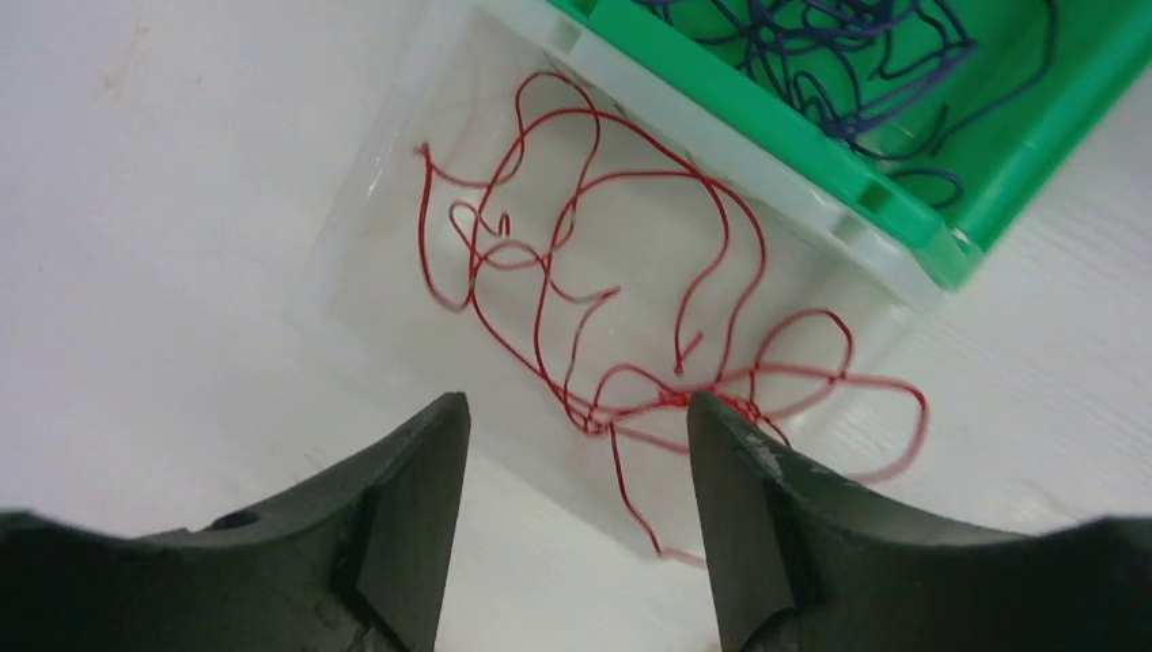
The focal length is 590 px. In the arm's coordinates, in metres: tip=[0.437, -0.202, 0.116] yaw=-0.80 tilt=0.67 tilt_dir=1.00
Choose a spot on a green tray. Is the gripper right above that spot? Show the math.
Green tray: pixel (1005, 152)
Going straight down, the gripper lands at: (620, 319)
Gap right in the image ≈ 0.119 m
Gap up in the image ≈ 0.063 m
Image right, in the arm's axes = (cos(yaw), sin(yaw)) = (cos(-0.80), sin(-0.80)) = (0.697, -0.717)
Image up, in the arm's axes = (-sin(yaw), cos(yaw)) = (0.717, 0.697)
Move = gap right × image right + gap up × image up = 0.119 × (0.697, -0.717) + 0.063 × (0.717, 0.697) = (0.128, -0.041) m
Goal = tip + move = (0.437, -0.202) + (0.128, -0.041) = (0.565, -0.243) m
Distance to move = √(0.128² + (-0.041)²) = 0.134 m
Lined up (within 0.02 m)? 0.134 ≥ 0.02, so no
